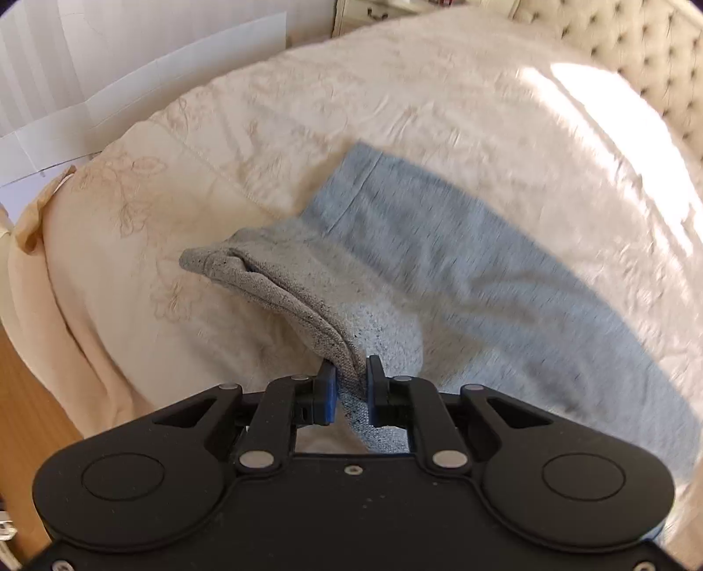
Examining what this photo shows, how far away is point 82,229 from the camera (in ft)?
0.966

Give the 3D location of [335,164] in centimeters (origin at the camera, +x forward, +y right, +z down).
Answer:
(40.9, -3.3, -16.4)

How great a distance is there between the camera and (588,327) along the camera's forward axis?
38.1 cm

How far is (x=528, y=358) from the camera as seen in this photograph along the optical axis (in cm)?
34.3

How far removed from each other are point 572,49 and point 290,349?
167.0 cm

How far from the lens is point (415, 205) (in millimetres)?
389

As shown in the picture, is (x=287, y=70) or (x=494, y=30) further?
(x=494, y=30)

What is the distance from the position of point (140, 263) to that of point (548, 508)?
39.1 cm

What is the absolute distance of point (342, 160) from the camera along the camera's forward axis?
15.56 inches

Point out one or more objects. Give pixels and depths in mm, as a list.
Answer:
- cream embroidered bedspread (396,88): 532 mm

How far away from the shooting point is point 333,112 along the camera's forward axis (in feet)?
1.511

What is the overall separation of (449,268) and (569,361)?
0.205 metres

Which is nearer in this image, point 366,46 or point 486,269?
point 486,269

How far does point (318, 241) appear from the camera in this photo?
1.130 ft

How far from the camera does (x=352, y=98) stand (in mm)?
490

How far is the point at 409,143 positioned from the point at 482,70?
19.61 inches

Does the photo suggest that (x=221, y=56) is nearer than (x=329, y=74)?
No

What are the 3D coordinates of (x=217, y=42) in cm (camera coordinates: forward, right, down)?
(93.5, -57.1, -98.5)
